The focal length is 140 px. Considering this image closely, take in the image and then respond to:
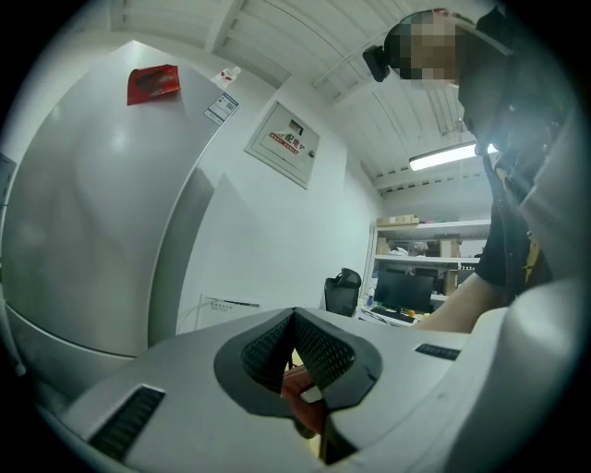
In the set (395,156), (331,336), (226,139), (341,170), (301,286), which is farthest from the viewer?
(395,156)

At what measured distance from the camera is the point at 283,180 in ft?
2.732

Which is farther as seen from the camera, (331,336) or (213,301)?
(213,301)

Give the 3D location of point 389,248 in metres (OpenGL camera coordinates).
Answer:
(1.347, -0.165, -1.749)

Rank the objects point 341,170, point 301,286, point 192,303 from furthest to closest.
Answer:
1. point 341,170
2. point 301,286
3. point 192,303

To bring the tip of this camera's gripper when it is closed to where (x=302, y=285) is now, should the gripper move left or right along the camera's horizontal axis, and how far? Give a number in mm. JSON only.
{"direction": "right", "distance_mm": 47}

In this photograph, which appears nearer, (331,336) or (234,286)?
(331,336)

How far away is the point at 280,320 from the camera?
8.7cm

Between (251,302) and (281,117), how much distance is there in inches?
48.46

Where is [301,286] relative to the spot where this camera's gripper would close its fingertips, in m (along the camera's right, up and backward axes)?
(0.041, -0.283, -0.785)

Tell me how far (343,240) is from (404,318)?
3.378ft

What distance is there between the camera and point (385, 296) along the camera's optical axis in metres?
1.312

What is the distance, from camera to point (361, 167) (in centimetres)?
196.5

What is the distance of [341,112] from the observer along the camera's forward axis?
1.267 metres

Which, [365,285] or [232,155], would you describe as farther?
[365,285]

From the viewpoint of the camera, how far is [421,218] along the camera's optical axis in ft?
6.899

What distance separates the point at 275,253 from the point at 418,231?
1.941m

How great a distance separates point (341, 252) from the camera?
1517mm

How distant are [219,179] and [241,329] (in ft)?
2.386

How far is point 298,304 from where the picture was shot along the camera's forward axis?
880mm

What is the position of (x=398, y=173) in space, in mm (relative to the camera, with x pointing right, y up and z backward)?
(1772, 1077, -1923)

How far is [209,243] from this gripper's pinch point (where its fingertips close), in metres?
0.627

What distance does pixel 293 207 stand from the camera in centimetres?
87.1

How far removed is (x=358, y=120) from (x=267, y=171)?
5.171ft

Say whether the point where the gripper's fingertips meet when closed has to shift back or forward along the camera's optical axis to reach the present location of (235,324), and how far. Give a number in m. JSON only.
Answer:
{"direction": "back", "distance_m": 0.033}

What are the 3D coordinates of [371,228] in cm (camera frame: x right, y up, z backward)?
(119.6, 12.0, -198.6)

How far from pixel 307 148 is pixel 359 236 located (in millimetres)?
1318
